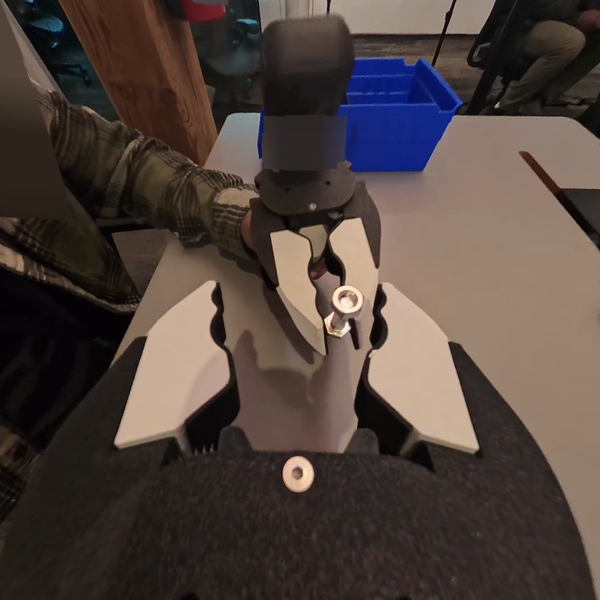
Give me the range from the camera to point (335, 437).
Roughly 21.7 cm
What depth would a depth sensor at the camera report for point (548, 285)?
Roughly 30.4 cm
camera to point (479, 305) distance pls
Roughly 28.9 cm
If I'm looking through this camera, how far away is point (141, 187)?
Roughly 32.3 cm
